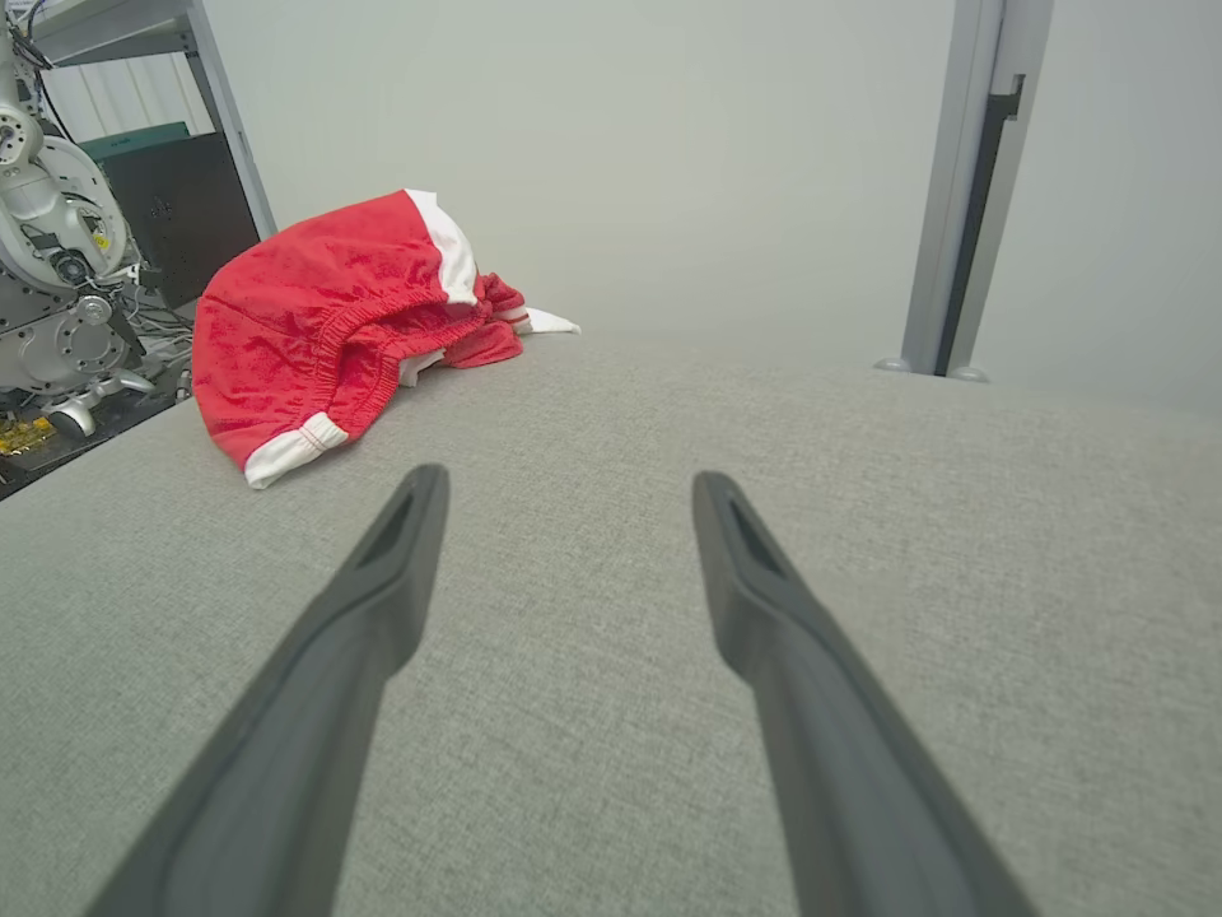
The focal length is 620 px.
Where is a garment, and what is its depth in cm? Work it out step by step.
Pixel: (355, 301)
Edge pixels: (196, 397), (473, 259)
Apparent span = √((473 − 196)² + (397 − 259)²) = 309 px
Physical span ≈ 20.7 cm
Depth = focal length × physical span ÷ apparent span = 620 × 20.7 ÷ 309 = 41.5 cm
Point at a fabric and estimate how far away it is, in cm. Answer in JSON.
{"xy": [1096, 571], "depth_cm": 21.8}
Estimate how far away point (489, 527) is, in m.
0.280
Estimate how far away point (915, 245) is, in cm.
58.5
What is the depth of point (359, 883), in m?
0.169
